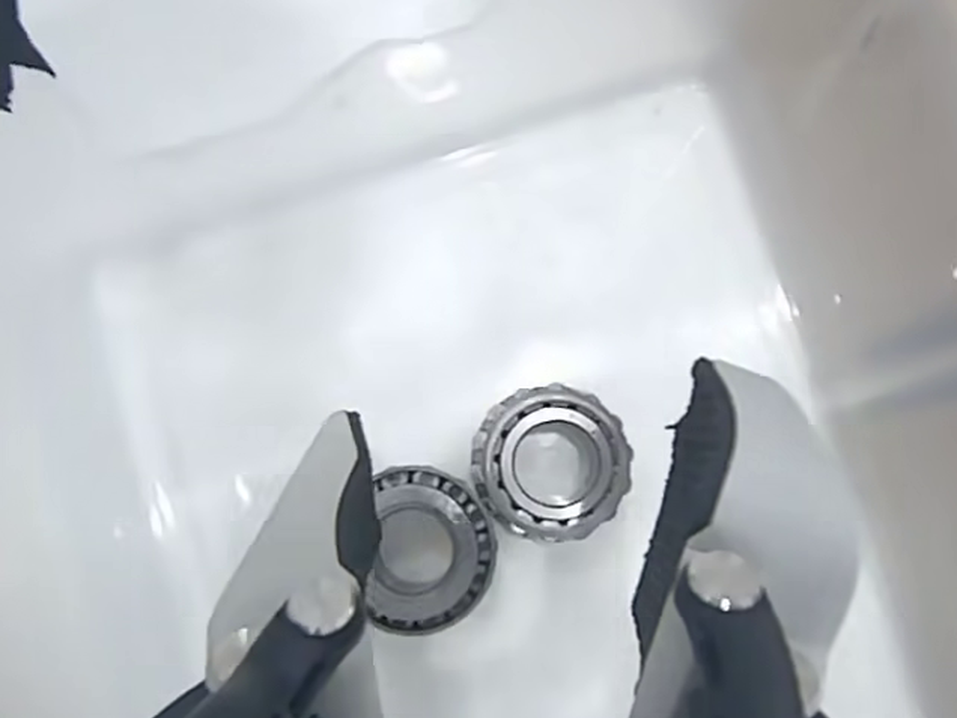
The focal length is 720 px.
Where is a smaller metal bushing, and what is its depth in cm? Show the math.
Pixel: (549, 450)
Edge pixels: (473, 462), (629, 462)
Apparent size = 629 − 473 = 156 px
True size ≈ 3.6 cm
Distance from the camera = focal length × true size / apparent size = 720 × 3.6 / 156 = 16.6 cm
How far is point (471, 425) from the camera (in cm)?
17.9
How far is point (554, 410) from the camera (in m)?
0.163
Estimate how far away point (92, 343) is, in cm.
17.9
